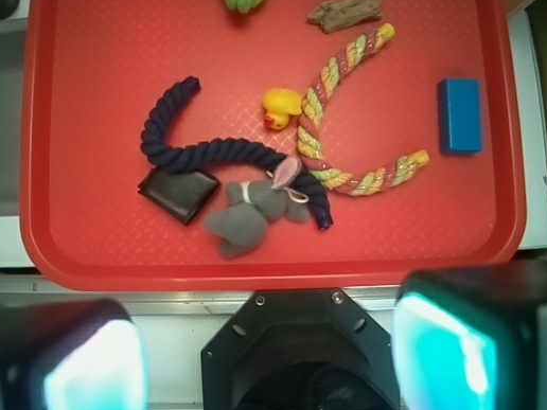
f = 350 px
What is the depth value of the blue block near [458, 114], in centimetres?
28.8 cm.
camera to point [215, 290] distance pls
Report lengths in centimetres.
27.9 cm.
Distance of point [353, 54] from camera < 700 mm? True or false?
True.
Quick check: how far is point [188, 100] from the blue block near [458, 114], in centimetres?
22.7 cm.
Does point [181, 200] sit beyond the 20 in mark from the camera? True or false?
False.
